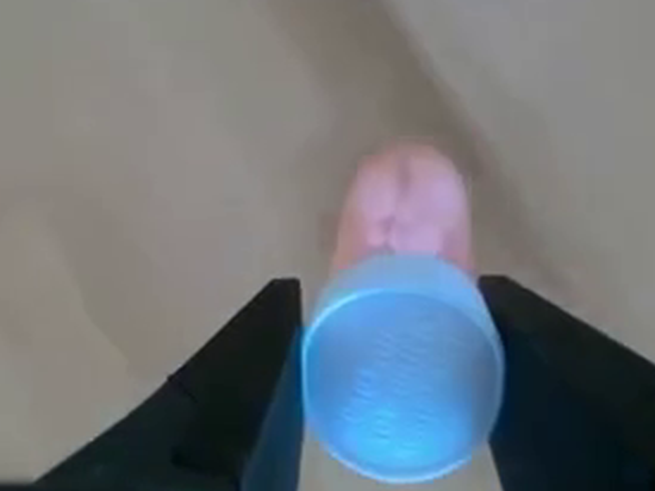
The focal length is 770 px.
farther from lens, point (489, 473) or point (291, 432): point (489, 473)
farther from lens, point (637, 29) or the pink bottle at (396, 327): point (637, 29)
farther from lens, point (444, 449) or point (313, 125): point (313, 125)
farther from lens, point (77, 106) or point (529, 10): point (77, 106)
Euclidean point (529, 10)–the pink bottle at (396, 327) (centimeters): 17.2
